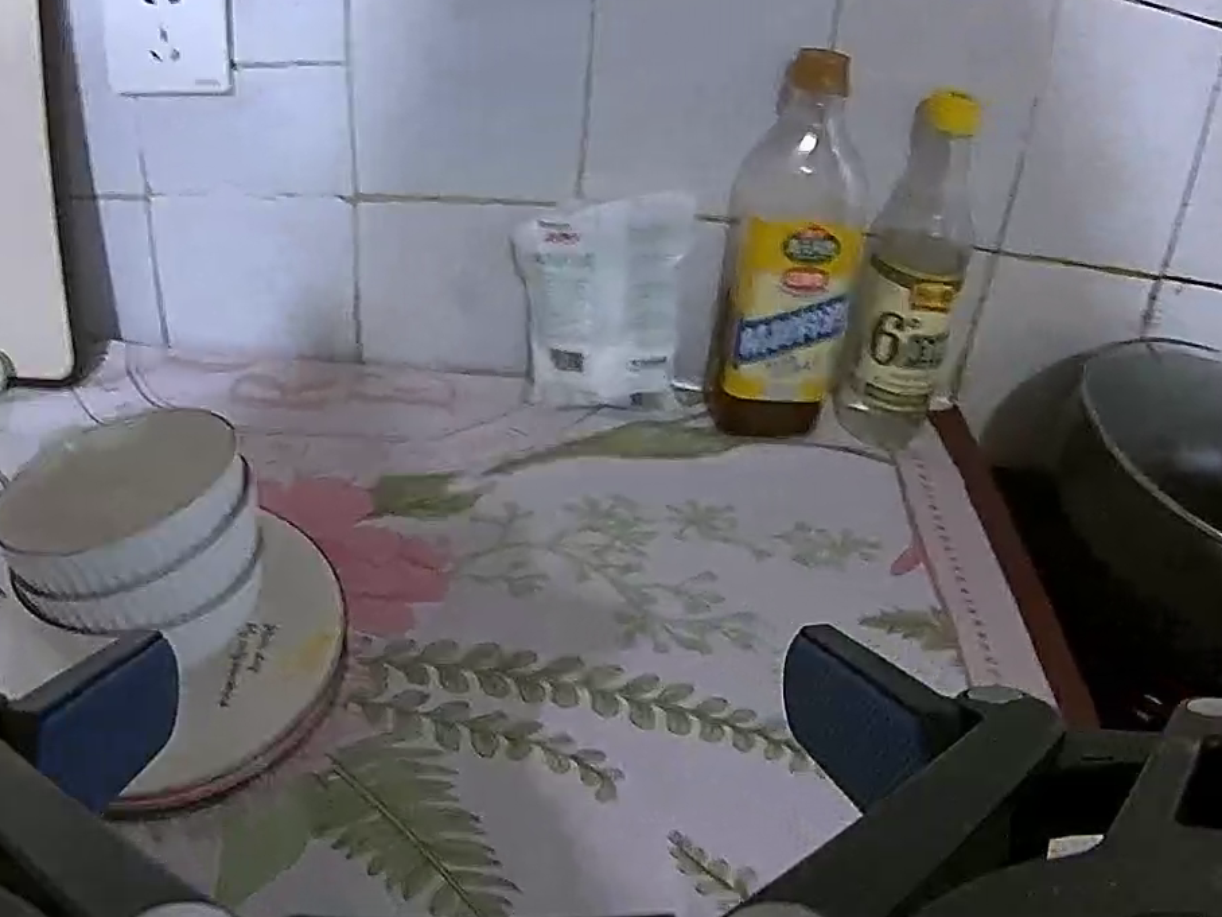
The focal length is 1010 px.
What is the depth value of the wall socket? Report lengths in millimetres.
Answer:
around 593 millimeters
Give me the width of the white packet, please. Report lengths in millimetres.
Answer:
around 100 millimeters
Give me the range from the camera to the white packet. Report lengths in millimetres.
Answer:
around 650 millimeters
